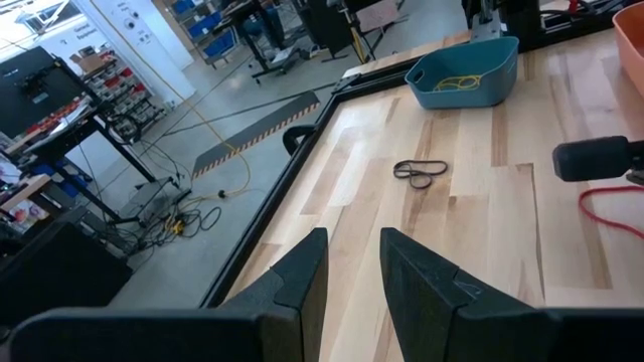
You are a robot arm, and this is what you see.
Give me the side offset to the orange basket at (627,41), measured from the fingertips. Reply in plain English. The lateral move that lines the hand up with the orange basket at (627,41) is 0.317 meters right.
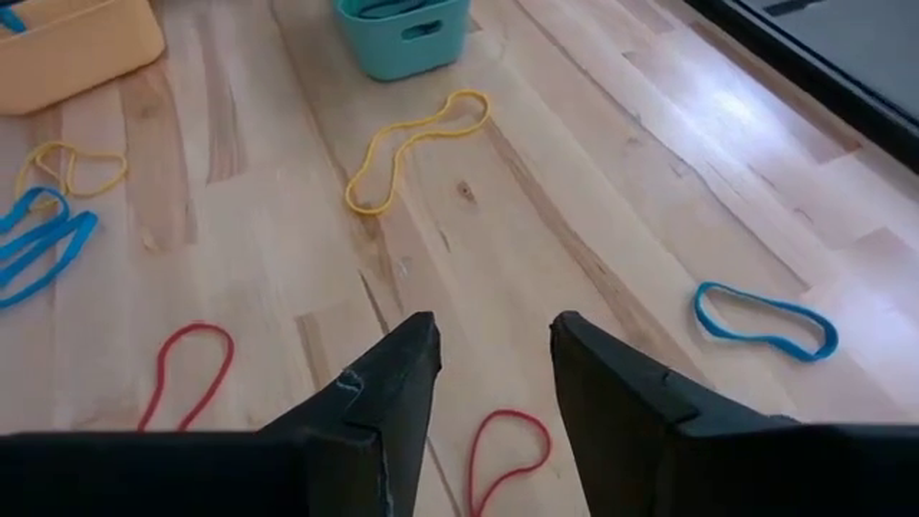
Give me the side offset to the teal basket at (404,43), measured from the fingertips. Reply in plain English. The lateral move that lines the hand up with the teal basket at (404,43) is 0.050 meters left.
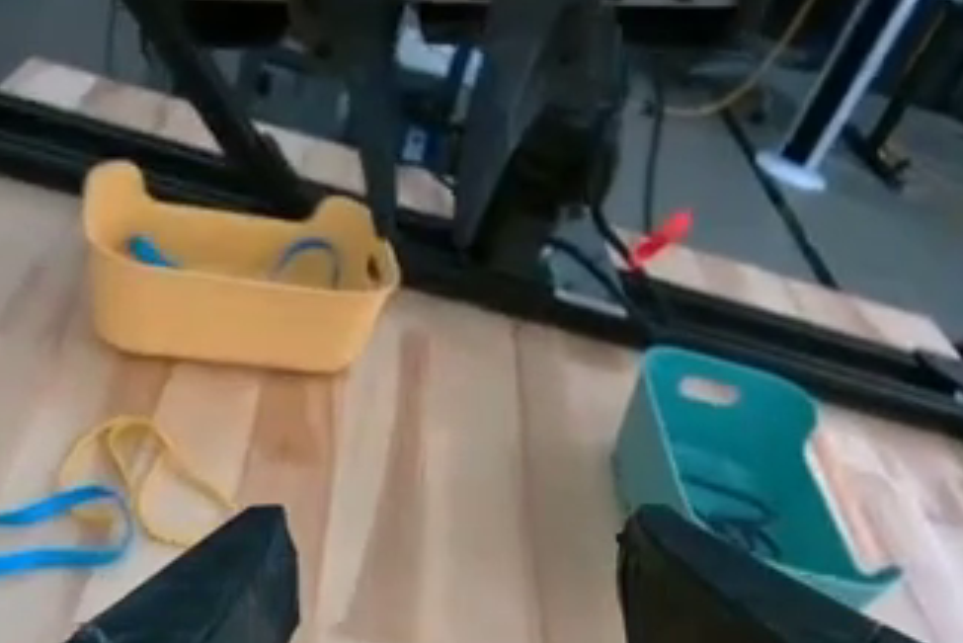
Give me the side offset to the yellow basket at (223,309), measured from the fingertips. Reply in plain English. The lateral move that lines the hand up with the yellow basket at (223,309) is 0.085 meters left.
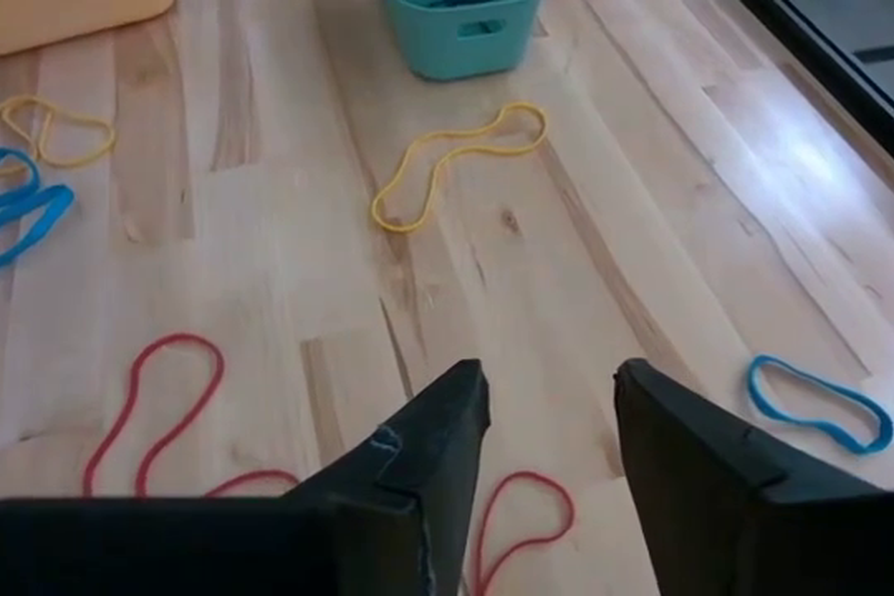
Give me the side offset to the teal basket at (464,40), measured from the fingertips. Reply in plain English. The lateral move that lines the hand up with the teal basket at (464,40) is 0.038 meters left.
